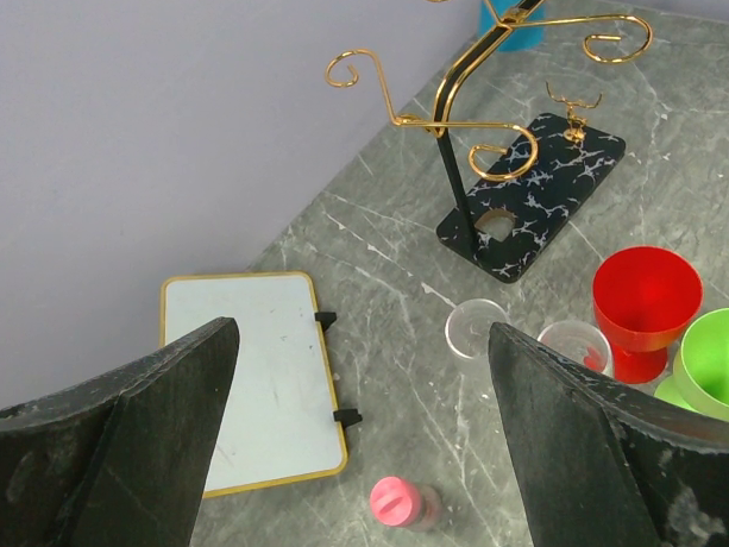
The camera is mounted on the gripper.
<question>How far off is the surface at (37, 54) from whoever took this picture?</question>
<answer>46.7cm or so.</answer>
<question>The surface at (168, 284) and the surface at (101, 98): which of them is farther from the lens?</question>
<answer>The surface at (168, 284) is further.</answer>
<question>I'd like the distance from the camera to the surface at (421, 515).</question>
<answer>Roughly 45.4cm from the viewpoint.</answer>
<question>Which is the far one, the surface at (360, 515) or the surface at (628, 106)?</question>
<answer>The surface at (628, 106) is further.</answer>
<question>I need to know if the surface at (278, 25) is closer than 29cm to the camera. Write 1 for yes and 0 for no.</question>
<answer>0</answer>
